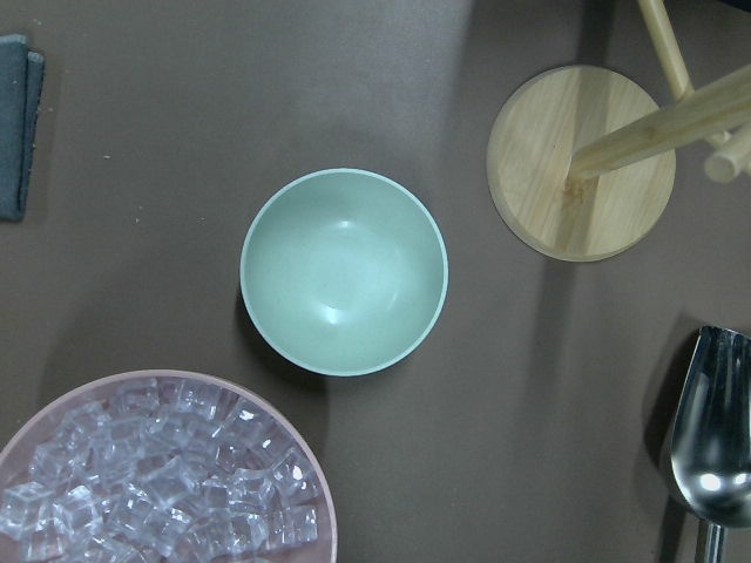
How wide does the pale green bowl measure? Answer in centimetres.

13.4

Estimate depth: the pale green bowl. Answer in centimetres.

39.7

